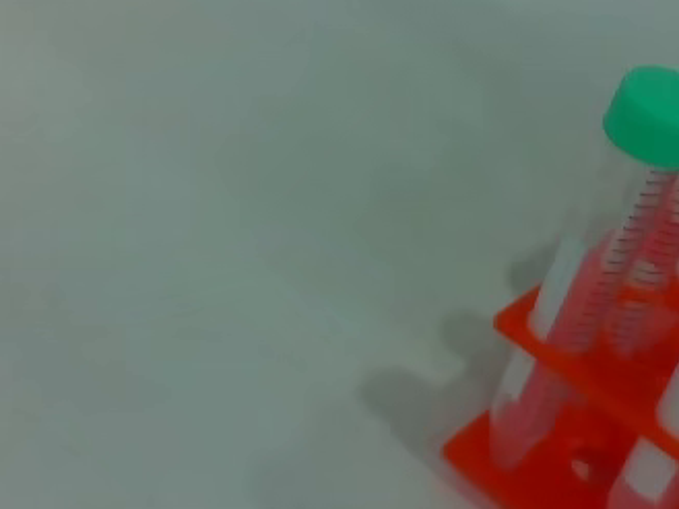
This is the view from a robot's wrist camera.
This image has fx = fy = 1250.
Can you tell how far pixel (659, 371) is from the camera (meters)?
~0.291m
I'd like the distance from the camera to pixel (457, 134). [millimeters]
~433mm
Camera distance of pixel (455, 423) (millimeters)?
~328mm
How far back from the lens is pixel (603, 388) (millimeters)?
~274mm
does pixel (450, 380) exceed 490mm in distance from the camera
no
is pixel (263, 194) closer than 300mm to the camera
no
